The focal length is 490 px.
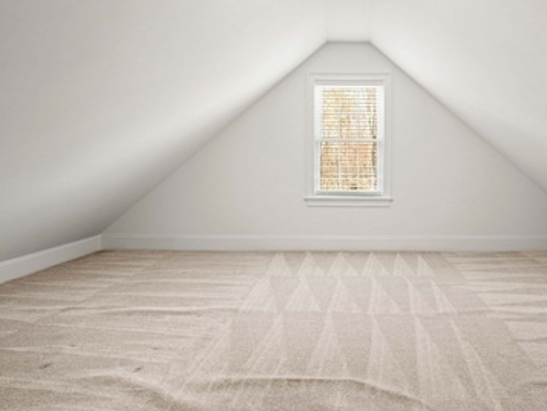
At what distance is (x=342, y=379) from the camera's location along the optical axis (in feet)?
7.25

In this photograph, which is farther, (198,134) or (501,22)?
(198,134)

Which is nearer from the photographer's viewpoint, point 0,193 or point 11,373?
point 11,373

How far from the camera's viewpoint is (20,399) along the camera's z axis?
7.27 feet

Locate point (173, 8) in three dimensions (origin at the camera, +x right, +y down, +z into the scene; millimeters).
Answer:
(-526, -1065, 2659)

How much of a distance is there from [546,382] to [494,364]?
273mm

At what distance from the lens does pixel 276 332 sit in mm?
2926

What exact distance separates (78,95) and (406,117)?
3.75 metres

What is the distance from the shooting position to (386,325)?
2.94 m

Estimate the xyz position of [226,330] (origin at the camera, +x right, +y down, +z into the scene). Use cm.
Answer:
(-26, 72, 299)

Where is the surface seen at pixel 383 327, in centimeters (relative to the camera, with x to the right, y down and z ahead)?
(67, 73, 291)

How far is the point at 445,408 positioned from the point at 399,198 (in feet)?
12.6

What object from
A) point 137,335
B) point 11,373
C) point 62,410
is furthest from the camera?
point 137,335

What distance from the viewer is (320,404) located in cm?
200

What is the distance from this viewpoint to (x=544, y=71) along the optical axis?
2754 mm

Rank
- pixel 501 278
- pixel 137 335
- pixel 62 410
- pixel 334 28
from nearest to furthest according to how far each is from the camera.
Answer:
pixel 62 410, pixel 137 335, pixel 501 278, pixel 334 28

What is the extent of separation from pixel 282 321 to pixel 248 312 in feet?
1.04

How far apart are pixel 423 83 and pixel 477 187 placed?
1.37 metres

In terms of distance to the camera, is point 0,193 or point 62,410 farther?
point 0,193

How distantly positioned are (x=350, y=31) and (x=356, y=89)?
2.63 feet

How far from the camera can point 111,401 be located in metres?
2.15

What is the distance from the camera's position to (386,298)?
141 inches

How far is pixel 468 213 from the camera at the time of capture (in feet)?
17.8
